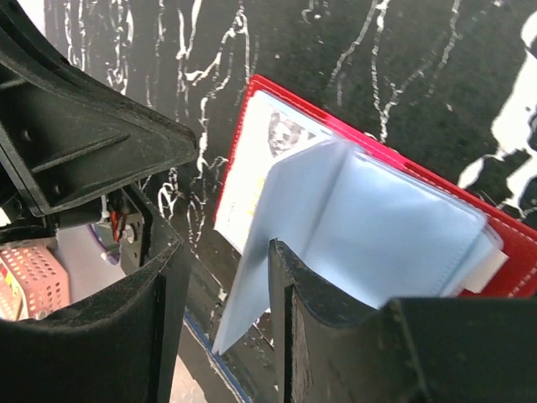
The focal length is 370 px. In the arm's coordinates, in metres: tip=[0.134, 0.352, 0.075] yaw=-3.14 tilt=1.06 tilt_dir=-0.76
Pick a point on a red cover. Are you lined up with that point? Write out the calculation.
Red cover: pixel (534, 253)
Where the gripper would land if lowered straight down: (322, 222)
Error right in the image ≈ 0.087 m
Error up in the image ≈ 0.008 m, after correcting for the viewing angle (in raw pixels, the point is below the landing spot)
Image right, in the arm's axes = (cos(yaw), sin(yaw)) = (cos(-3.14), sin(-3.14)) = (-1.000, -0.002)
Image up, in the arm's axes = (-sin(yaw), cos(yaw)) = (0.002, -1.000)
Move = error right × image right + error up × image up = 0.087 × (-1.000, -0.002) + 0.008 × (0.002, -1.000) = (-0.087, -0.008) m
New position = tip + move = (0.134, 0.352) + (-0.087, -0.008) = (0.047, 0.344) m
Distance to move = √((-0.087)² + (-0.008)²) = 0.087 m
Lined up (within 0.02 m)? 0.087 ≥ 0.02, so no
